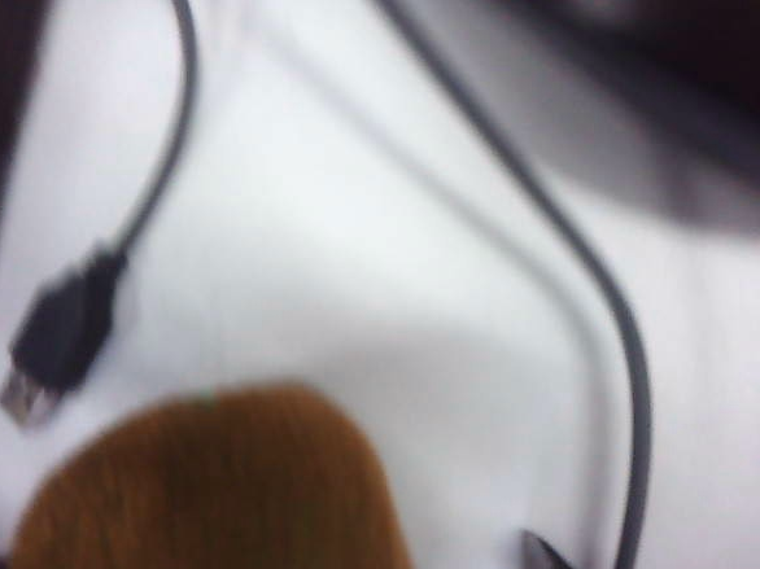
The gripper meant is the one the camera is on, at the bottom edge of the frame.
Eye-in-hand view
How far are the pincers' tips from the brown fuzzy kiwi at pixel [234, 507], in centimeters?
1.8 cm.
